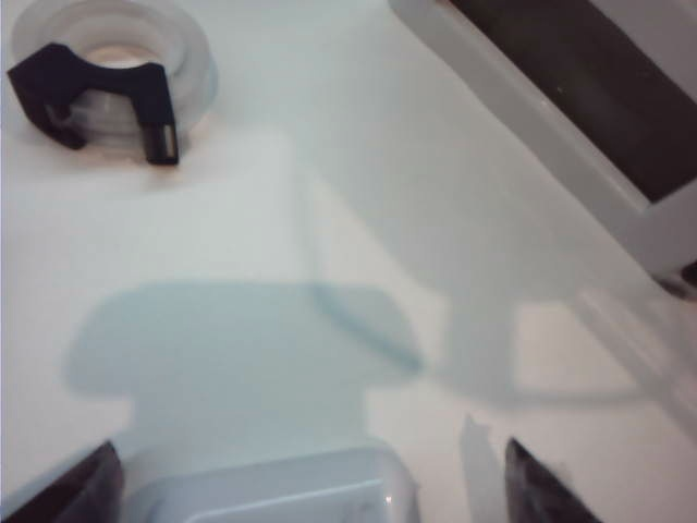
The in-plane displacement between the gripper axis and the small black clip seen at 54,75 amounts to six centimetres to the left and six centimetres up.
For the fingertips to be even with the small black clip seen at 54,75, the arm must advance six centimetres.
